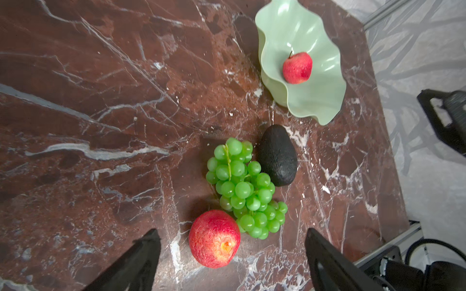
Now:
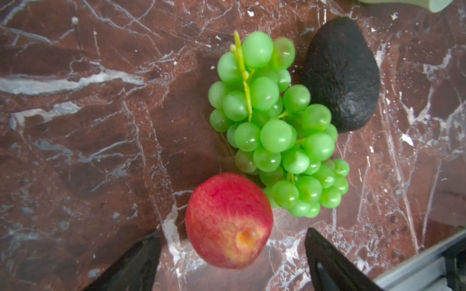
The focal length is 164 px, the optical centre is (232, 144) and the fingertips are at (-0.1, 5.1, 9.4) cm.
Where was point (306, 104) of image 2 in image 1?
[258, 172]
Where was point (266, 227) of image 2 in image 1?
[237, 240]
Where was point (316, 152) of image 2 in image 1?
[263, 199]
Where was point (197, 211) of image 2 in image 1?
[199, 231]
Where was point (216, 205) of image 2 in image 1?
[210, 227]
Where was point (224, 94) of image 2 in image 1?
[217, 165]
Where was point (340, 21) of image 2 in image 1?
[276, 128]
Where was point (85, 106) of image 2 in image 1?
[134, 167]
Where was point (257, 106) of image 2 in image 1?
[234, 174]
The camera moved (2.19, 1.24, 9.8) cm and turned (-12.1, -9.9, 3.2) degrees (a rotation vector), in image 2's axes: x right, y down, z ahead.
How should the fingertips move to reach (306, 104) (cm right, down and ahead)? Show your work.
Match in image 1: (258, 172)
Lens distortion: small, but non-square pixels can throw off triangulation
Depth ≈ 11.6 cm
Right of the camera = (x − centre x) × depth / focal length = (306 − 232) × 11.6 / 164 = 5.2 cm
Down from the camera = (y − centre y) × depth / focal length = (104 − 144) × 11.6 / 164 = -2.8 cm
Offset = (right, down, depth) − fingertips = (5.2, -2.8, 11.6) − (-0.1, 5.1, 9.4) = (5.3, -7.9, 2.2) cm
Between the fingers? no
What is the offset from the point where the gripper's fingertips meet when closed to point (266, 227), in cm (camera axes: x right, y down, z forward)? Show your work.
Match in image 1: (237, 240)
Lens distortion: small, but non-square pixels can throw off triangulation
Depth ≈ 9.9 cm
Right of the camera ≈ 2.1 cm
Down from the camera ≈ 4.7 cm
Offset = (right, down, depth) − fingertips = (2.1, 4.7, 9.9) − (-0.1, 5.1, 9.4) = (2.2, -0.4, 0.5) cm
Between the fingers? maybe
